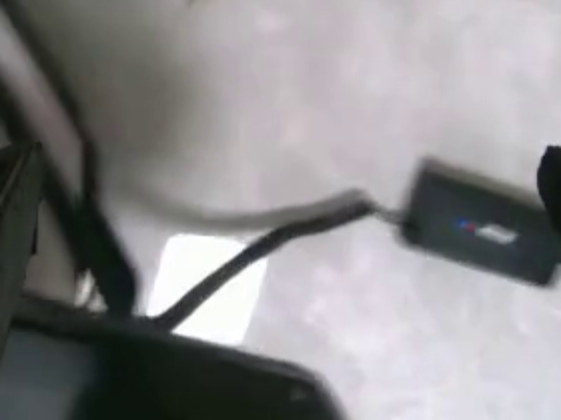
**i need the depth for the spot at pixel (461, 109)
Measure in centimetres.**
81 cm

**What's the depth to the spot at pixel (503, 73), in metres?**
0.82 m

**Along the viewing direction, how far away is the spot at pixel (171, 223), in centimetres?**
77 cm

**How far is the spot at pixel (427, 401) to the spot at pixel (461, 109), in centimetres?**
38 cm

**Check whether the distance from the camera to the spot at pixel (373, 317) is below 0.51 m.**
nope

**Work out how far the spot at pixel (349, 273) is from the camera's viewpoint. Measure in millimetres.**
816 mm

